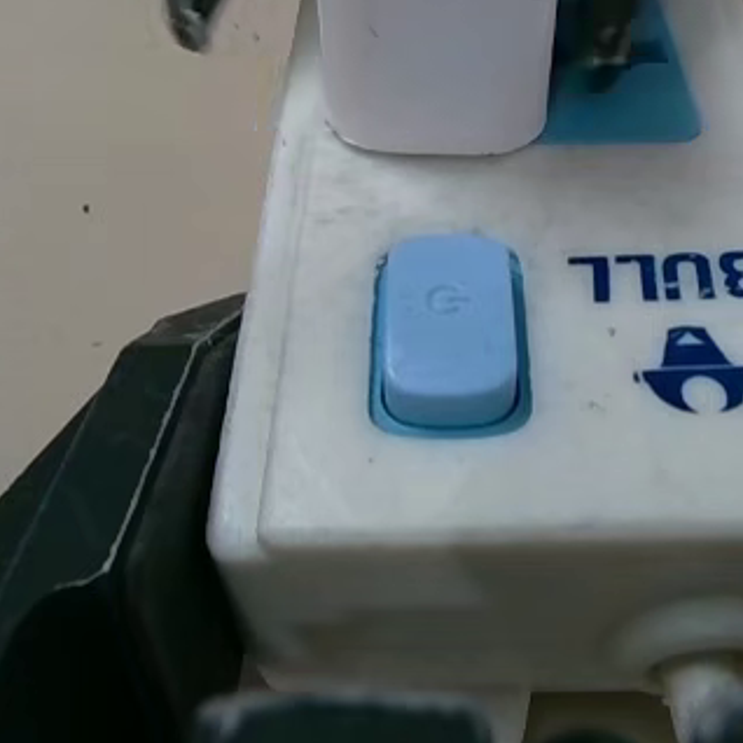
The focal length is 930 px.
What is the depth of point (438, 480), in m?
0.07
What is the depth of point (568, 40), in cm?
9.5
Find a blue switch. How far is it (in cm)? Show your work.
Location: (440, 330)
Endpoints: (372, 334), (524, 334)
Span in pixels = 524 - 372 = 152 px
Actual span: about 1.2 cm
Distance from the camera = focal length * actual span / span in pixels = 930 * 1.2 / 152 = 7.3 cm
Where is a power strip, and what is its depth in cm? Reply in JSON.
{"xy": [578, 382], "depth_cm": 7.3}
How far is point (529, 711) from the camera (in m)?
0.08
